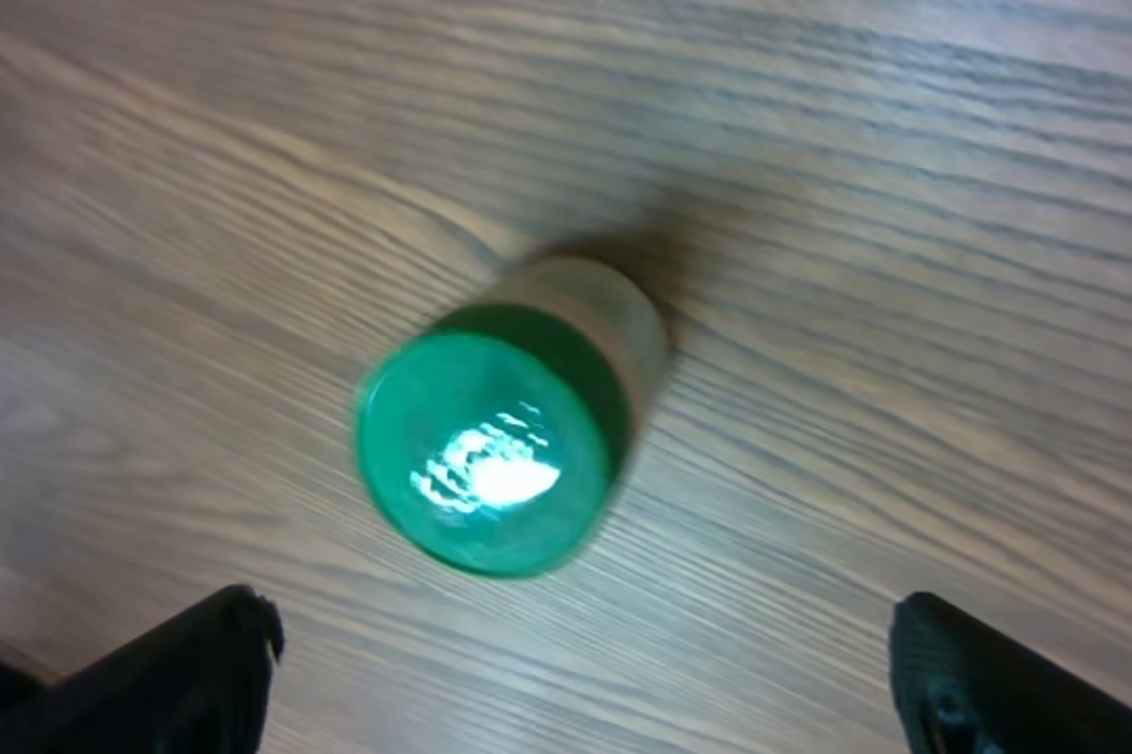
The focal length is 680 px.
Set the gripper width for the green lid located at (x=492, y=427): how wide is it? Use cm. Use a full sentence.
Width-wise, the green lid located at (x=492, y=427) comes in at 6.6 cm.
